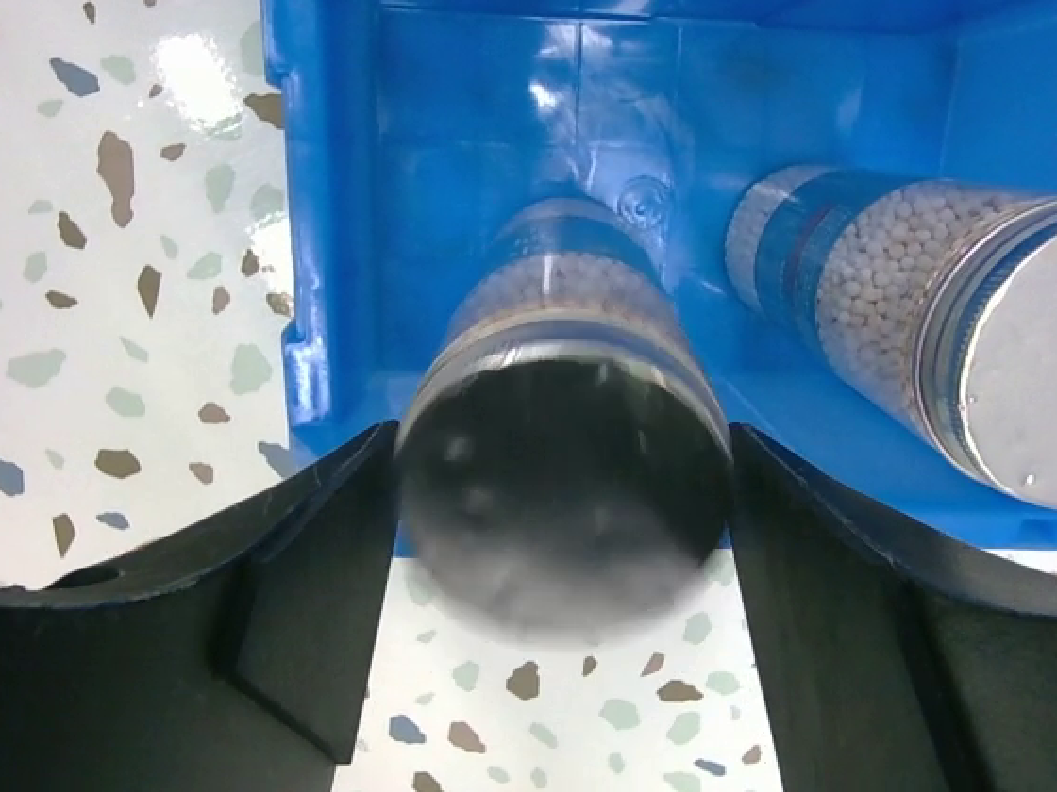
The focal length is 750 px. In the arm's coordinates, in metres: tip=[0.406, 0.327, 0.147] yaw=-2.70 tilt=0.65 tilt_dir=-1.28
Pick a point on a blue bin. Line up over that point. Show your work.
Blue bin: at (484, 51)
Going straight down, the gripper lands at: (561, 440)
Error right in the image ≈ -0.013 m
Error up in the image ≈ 0.092 m
Image right, in the arm's axes = (cos(yaw), sin(yaw)) = (cos(-2.70), sin(-2.70)) = (-0.904, -0.427)
Image up, in the arm's axes = (-sin(yaw), cos(yaw)) = (0.427, -0.904)
Move = error right × image right + error up × image up = -0.013 × (-0.904, -0.427) + 0.092 × (0.427, -0.904) = (0.051, -0.078) m
Goal = tip + move = (0.406, 0.327) + (0.051, -0.078) = (0.457, 0.249) m
Distance to move = √(0.051² + (-0.078)²) = 0.093 m
Lined up before moving (within 0.02 m)? 0.093 ≥ 0.02, so no
